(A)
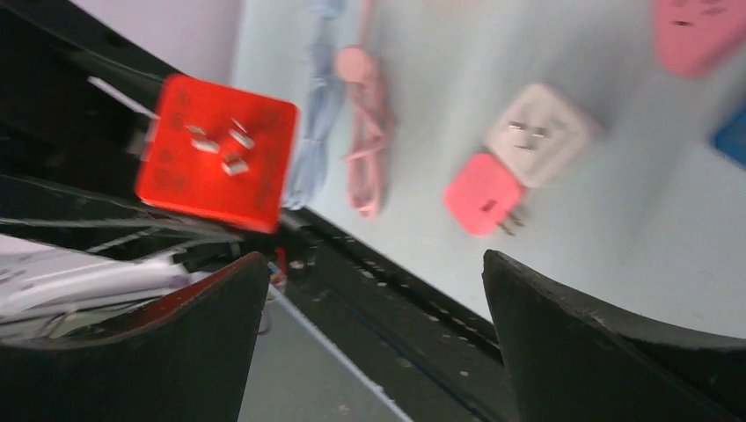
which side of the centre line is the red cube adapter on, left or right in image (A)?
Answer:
left
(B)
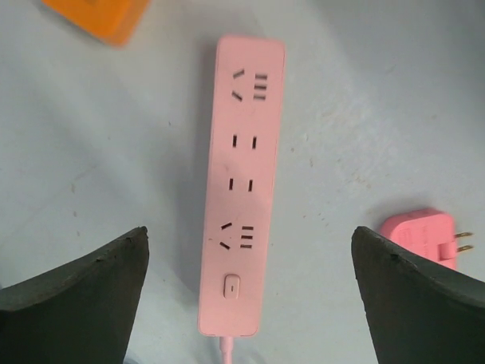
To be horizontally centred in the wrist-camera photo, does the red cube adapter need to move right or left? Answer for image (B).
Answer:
left
